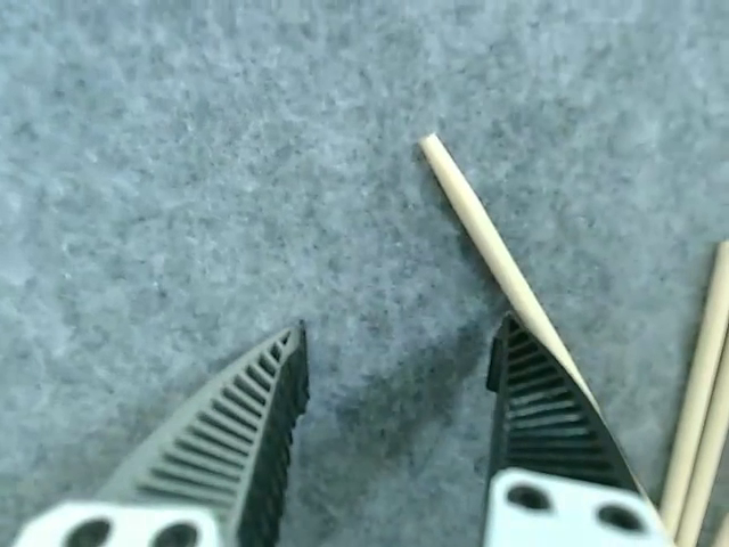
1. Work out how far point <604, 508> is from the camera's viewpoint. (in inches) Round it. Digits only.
3
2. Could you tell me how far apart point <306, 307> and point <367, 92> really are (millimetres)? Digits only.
52
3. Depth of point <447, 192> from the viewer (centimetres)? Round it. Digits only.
12
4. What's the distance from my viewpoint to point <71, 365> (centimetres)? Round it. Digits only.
12
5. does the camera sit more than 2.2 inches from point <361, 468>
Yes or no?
Yes
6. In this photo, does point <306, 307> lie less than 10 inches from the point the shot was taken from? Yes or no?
Yes
